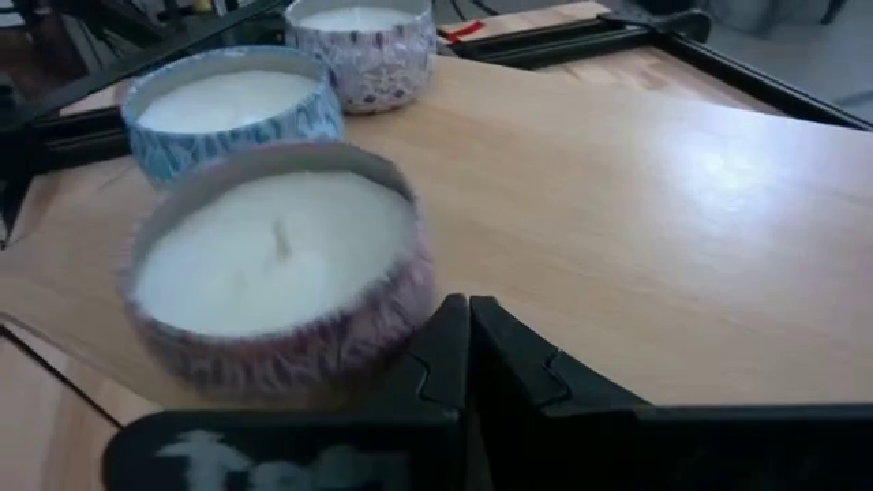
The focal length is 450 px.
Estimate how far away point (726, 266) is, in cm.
12.4
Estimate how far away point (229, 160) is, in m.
0.106
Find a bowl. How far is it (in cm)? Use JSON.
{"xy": [298, 362], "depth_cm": 7.6}
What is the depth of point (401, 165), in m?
0.160
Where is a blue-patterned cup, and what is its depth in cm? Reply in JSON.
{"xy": [171, 152], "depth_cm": 11.4}
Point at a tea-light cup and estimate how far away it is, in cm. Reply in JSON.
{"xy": [277, 281], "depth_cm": 8.8}
